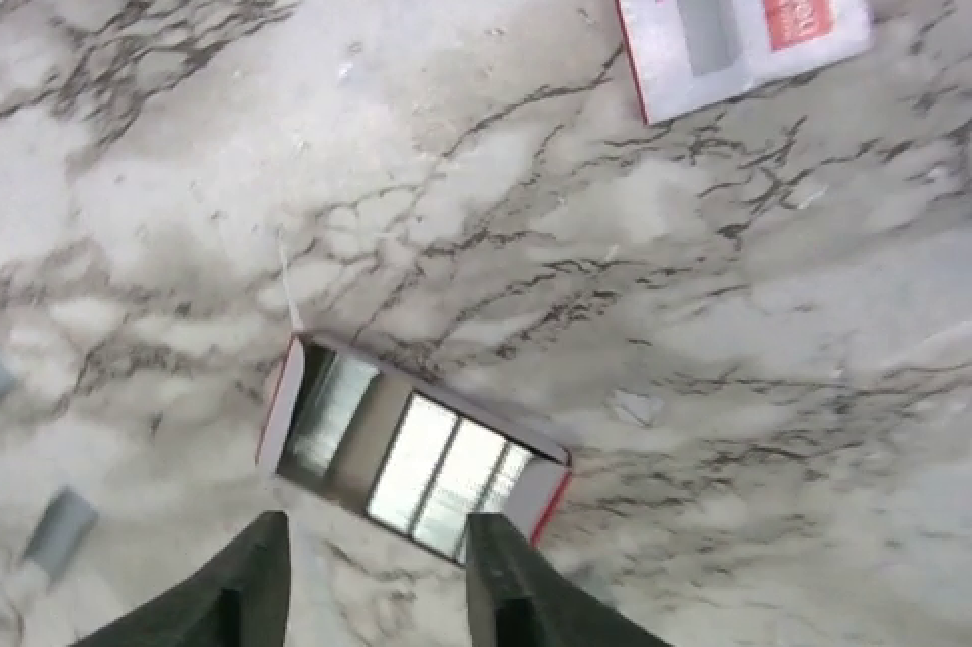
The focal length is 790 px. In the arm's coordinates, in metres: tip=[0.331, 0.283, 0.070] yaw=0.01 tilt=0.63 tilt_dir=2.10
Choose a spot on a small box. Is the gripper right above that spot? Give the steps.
Small box: pixel (730, 19)
Spot straight below the gripper: (448, 445)
Offset right in the picture ≈ 0.053 m
Offset up in the picture ≈ 0.088 m
Picture right, in the arm's axes = (cos(yaw), sin(yaw)) = (cos(0.01), sin(0.01)) = (1.000, 0.010)
Picture up, in the arm's axes = (-sin(yaw), cos(yaw)) = (-0.010, 1.000)
Move = offset right × picture right + offset up × picture up = 0.053 × (1.000, 0.010) + 0.088 × (-0.010, 1.000) = (0.052, 0.089) m
Goal = tip + move = (0.331, 0.283) + (0.052, 0.089) = (0.383, 0.372) m
Length of the move = √(0.052² + 0.089²) = 0.103 m
Lined up (within 0.02 m)? 0.103 ≥ 0.02, so no
